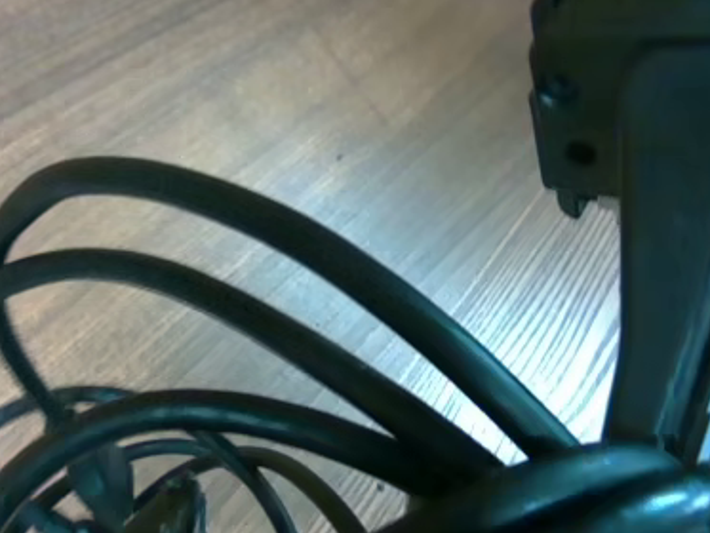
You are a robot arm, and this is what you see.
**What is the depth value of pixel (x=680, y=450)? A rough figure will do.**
8 cm

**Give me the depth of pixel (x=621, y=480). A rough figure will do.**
7 cm

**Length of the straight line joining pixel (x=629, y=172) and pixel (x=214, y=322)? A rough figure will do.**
29 cm

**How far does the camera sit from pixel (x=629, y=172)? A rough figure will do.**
9 cm

